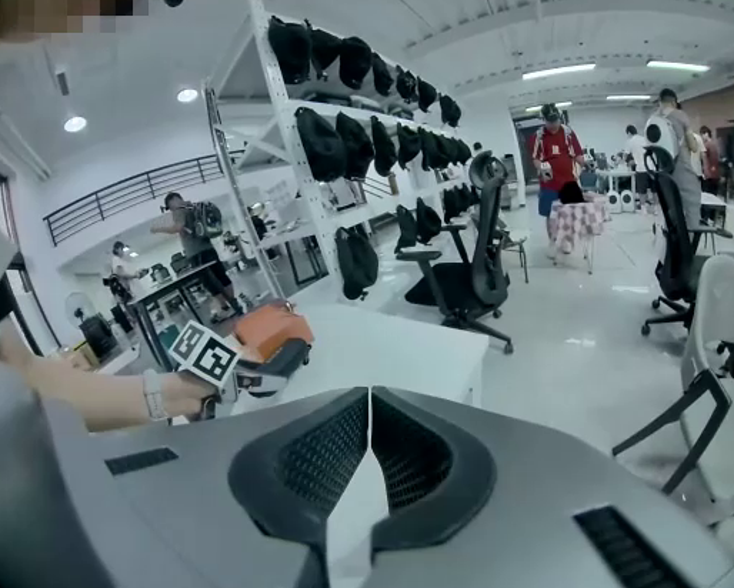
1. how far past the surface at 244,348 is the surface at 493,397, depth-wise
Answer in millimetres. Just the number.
364
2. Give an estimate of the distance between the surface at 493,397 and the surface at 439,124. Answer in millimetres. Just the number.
2108
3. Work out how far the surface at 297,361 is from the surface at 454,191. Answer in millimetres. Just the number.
1525
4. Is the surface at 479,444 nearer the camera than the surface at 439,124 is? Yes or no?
Yes
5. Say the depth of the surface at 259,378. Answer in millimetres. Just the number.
341
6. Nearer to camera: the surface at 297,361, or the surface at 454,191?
surface at 297,361
